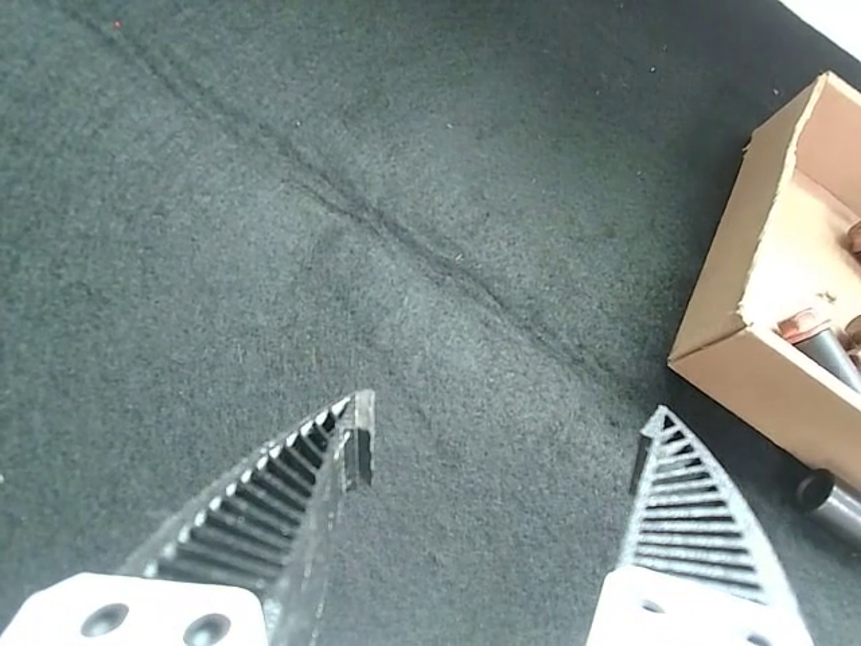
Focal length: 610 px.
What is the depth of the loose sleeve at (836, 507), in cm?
20.8
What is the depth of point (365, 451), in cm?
12.2
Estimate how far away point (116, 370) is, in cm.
16.0
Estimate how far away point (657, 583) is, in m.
0.078
